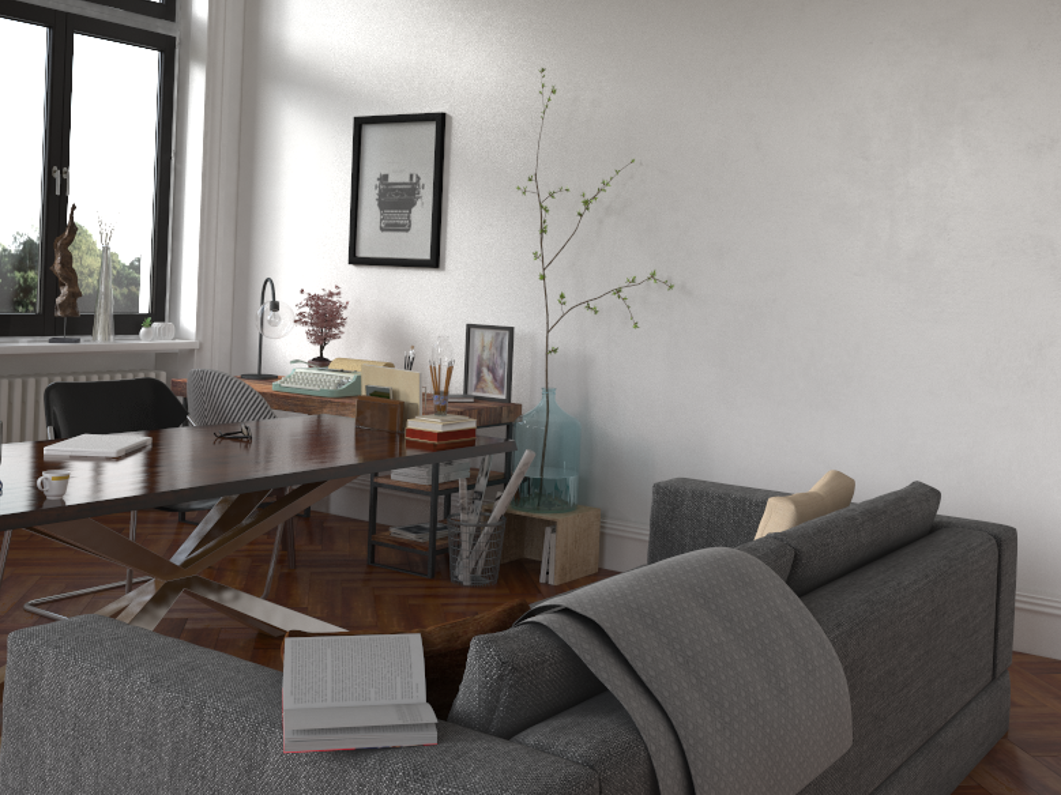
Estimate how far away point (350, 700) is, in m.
1.875
